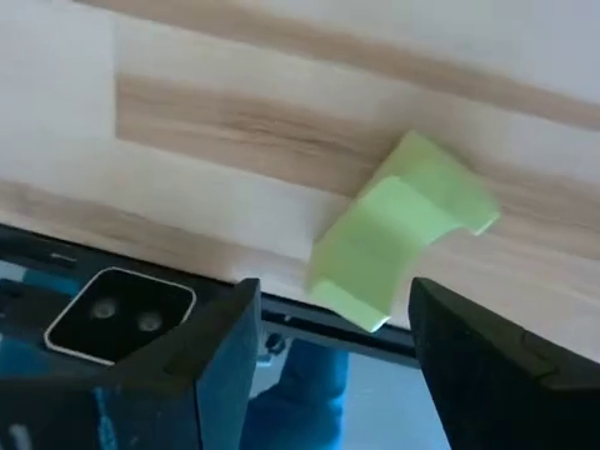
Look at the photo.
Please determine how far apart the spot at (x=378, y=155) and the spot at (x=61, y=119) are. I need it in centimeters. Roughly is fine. 11
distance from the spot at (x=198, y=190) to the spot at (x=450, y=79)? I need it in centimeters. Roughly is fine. 10
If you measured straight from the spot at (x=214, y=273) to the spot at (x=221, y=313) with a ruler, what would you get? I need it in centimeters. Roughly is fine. 9
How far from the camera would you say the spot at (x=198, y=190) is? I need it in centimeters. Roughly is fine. 15
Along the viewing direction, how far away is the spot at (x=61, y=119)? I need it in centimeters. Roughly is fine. 14
